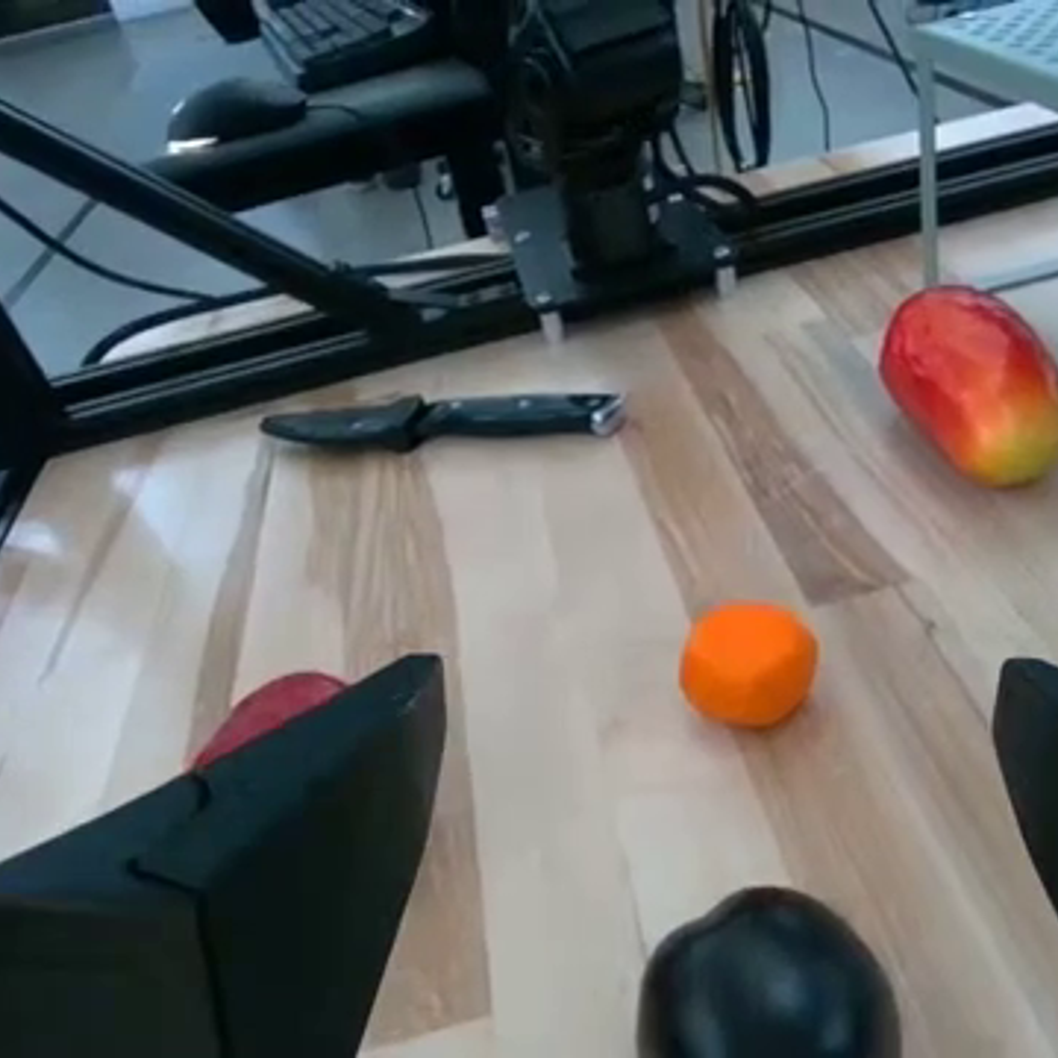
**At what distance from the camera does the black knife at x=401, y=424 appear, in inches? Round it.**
19 in

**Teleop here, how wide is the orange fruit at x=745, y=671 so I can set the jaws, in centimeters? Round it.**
4 cm

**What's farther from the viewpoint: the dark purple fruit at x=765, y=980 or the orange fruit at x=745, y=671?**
The orange fruit

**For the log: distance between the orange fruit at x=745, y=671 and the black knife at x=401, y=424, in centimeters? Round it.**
26 cm

